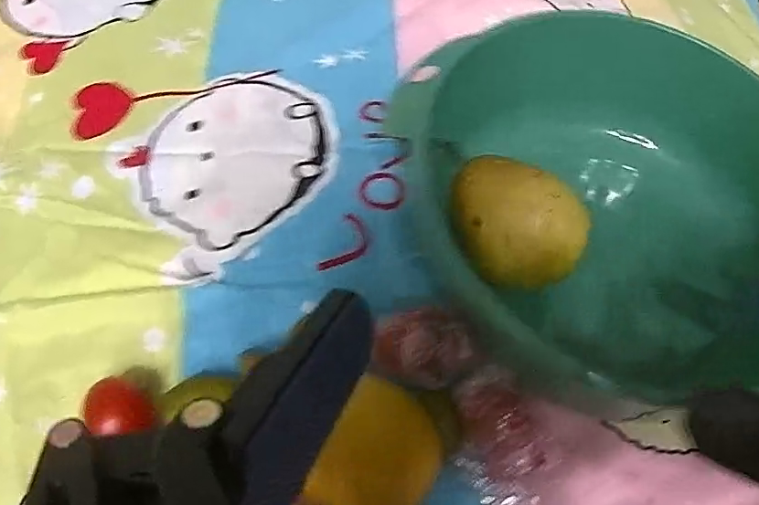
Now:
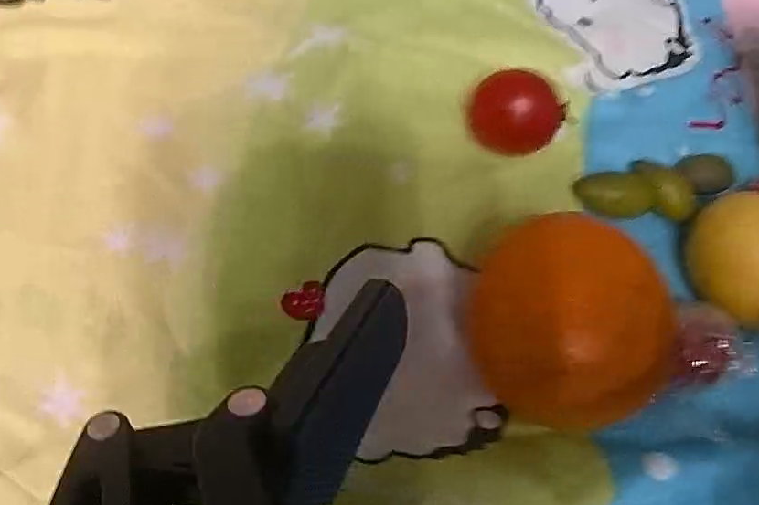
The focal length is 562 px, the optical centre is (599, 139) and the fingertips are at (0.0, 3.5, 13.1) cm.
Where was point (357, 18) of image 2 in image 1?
[0, 292]
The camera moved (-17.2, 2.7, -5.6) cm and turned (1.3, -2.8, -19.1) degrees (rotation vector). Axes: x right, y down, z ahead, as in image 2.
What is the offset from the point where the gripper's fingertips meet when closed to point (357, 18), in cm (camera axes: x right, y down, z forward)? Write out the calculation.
Match in image 1: (0, 292)
Lens distortion: too large to triangulate
Depth by eye ~ 19.9 cm
Right of the camera ~ -9.3 cm
Down from the camera ~ -4.7 cm
Offset = (right, down, depth) - fingertips = (-9.3, -4.7, 19.9) - (0.0, 3.5, 13.1) = (-9.3, -8.2, 6.8) cm
If I closed now, would that point be between the fingertips? no
